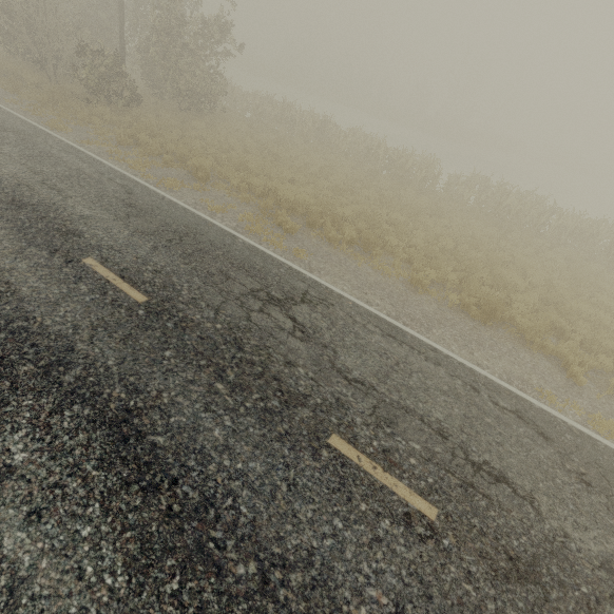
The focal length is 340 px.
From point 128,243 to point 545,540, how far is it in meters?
9.00

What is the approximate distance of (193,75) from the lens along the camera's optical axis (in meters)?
18.2

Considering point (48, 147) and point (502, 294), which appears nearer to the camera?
point (502, 294)

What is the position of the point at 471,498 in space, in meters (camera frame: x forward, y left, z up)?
(4.49, -2.24, -2.61)

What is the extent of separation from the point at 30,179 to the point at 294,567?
1069cm

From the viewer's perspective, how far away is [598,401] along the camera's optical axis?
23.8 ft

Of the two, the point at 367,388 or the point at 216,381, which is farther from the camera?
the point at 367,388

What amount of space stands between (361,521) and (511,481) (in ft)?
8.26

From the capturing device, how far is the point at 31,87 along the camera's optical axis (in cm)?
1704

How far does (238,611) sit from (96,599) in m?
1.28

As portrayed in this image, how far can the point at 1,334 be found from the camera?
504 cm

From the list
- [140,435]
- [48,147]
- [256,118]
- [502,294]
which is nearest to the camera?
[140,435]

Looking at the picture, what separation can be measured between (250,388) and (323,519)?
2.05 metres

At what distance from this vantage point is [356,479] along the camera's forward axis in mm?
4367

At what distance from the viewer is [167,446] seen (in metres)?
4.22

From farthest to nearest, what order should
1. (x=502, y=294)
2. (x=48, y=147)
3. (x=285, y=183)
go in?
(x=285, y=183) → (x=48, y=147) → (x=502, y=294)

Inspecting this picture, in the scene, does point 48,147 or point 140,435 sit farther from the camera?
point 48,147

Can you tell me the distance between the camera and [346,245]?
1074 centimetres

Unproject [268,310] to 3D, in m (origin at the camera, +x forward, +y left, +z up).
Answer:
(6.82, 0.77, -0.08)

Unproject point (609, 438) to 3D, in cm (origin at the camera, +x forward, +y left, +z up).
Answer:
(623, -577, -251)

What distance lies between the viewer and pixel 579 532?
14.6 ft

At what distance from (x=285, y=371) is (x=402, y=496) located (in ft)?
8.11

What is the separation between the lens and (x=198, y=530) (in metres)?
3.60
